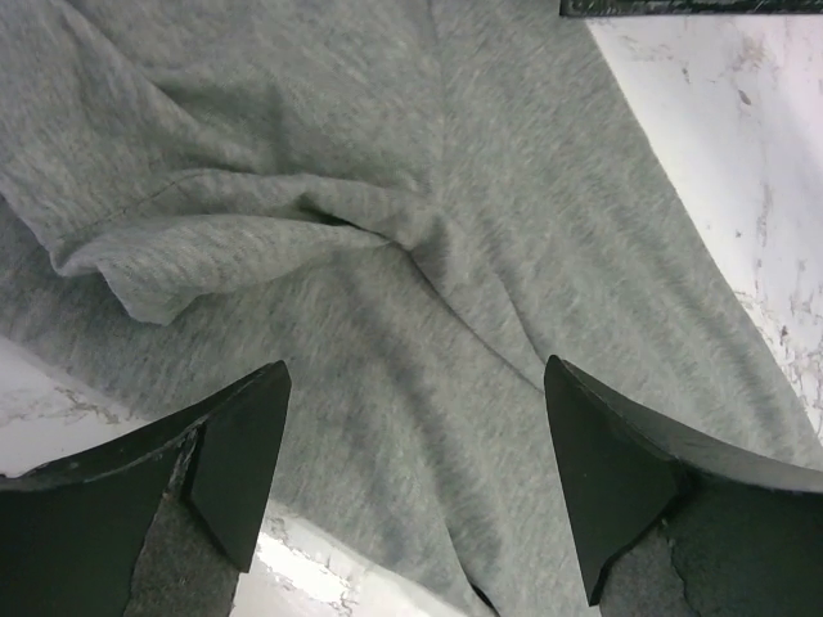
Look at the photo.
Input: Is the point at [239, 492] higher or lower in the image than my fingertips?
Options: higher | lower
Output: lower
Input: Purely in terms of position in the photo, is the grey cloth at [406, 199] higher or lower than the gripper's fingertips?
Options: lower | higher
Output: higher
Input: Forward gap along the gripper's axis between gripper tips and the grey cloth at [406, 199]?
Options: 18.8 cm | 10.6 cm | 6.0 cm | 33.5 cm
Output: 6.0 cm
